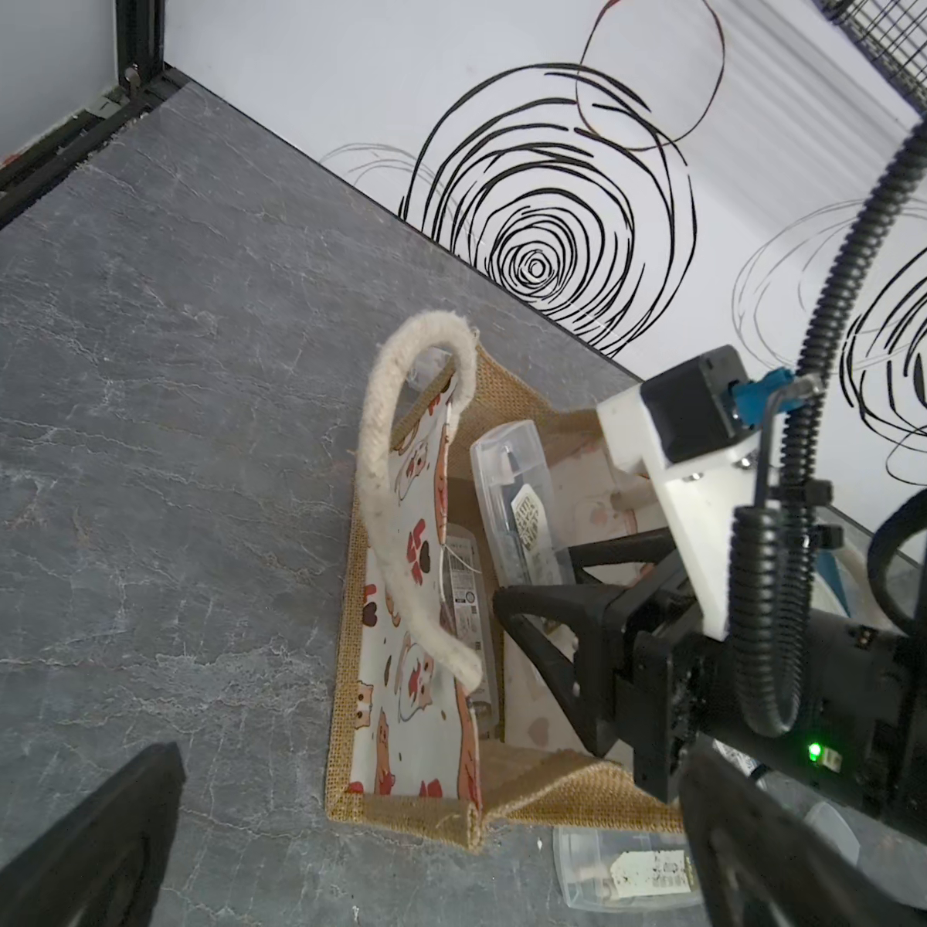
To grasp the canvas bag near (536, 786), the jaws have to slide right.
The remaining forward travel before the fingers are even with the canvas bag is 59 millimetres.
